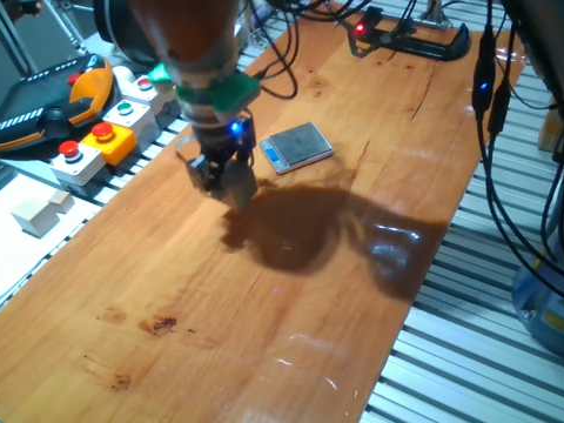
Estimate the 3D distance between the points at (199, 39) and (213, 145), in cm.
20.1
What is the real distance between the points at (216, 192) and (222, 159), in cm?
7.2
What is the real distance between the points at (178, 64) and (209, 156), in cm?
18.5
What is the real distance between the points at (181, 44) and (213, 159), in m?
0.230
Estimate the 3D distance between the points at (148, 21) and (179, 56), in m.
0.056
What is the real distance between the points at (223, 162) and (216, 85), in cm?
16.5
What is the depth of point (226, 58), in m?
0.716
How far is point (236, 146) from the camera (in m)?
0.884
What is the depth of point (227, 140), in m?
0.830
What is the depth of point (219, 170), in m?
0.876
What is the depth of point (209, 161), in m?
0.855
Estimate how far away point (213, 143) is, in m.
0.827
